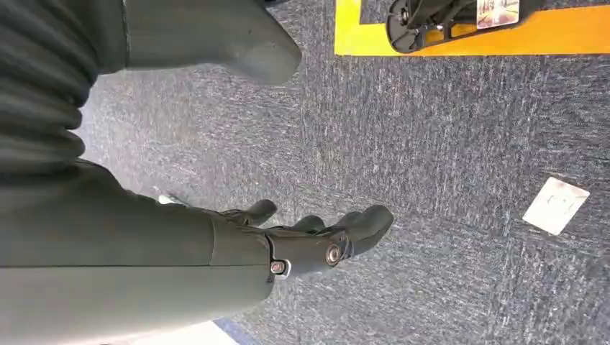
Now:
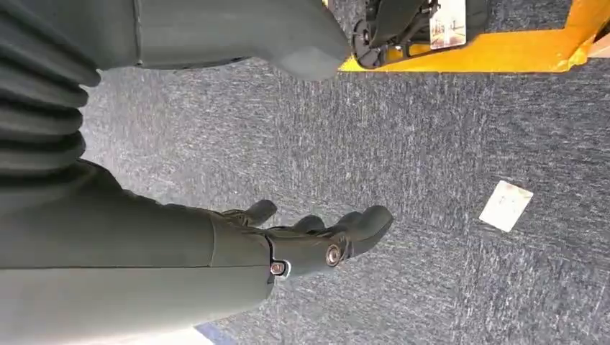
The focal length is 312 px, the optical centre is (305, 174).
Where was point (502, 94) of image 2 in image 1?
[558, 79]
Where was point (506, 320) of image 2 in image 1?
[549, 333]
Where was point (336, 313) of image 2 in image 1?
[356, 313]
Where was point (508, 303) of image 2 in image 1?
[552, 314]
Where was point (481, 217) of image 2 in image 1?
[525, 217]
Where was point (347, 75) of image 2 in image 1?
[379, 60]
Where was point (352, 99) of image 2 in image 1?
[384, 86]
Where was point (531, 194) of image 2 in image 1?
[587, 193]
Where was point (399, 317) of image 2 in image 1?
[425, 321]
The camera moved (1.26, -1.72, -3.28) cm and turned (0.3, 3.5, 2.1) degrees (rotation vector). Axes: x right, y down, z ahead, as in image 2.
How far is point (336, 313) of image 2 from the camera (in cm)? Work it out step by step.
Same point in image 1: (356, 313)
Lens distortion: small
With the camera's turn undone = (356, 313) rotated by (-0.3, -3.5, -2.1) degrees = (342, 312)
Disparity in x = 342 - 336 = 6 px, too small to triangulate
Depth ≈ 82.3 cm
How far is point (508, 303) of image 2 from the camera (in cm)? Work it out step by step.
Same point in image 1: (552, 314)
Lens distortion: small
With the camera's turn undone = (552, 314) rotated by (-0.3, -3.5, -2.1) degrees = (528, 301)
Disparity in x = 528 - 508 = 20 px
Pixels from centre = 528 - 305 = 223 px
Depth = (focal length × move right - pixels from centre × move ahead) / disparity = (312 × 1.26 - 223 × (-3.28)) / 20 = (393.12 - (-731.44)) / 20 = 1124.56 / 20 = 56.2 cm
